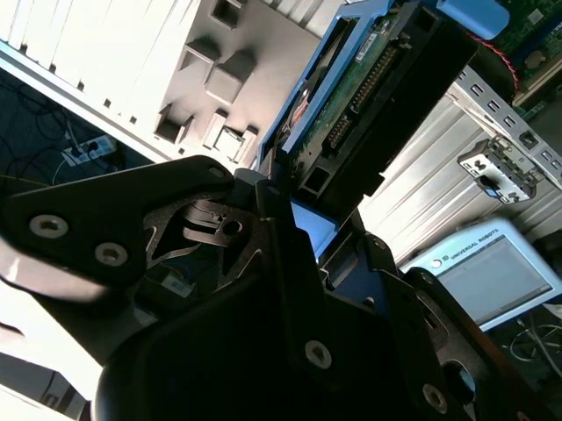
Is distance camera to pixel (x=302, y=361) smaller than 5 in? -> Yes.
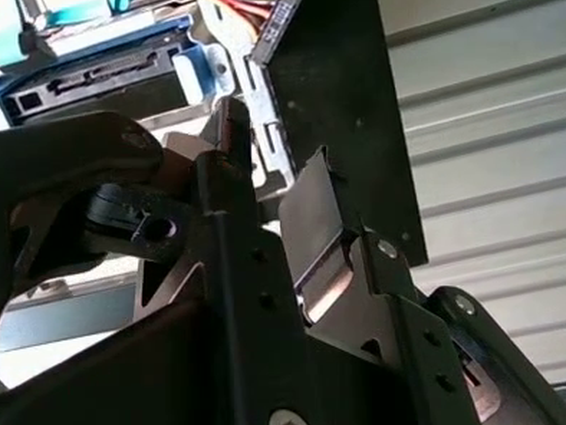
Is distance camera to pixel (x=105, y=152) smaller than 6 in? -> Yes.
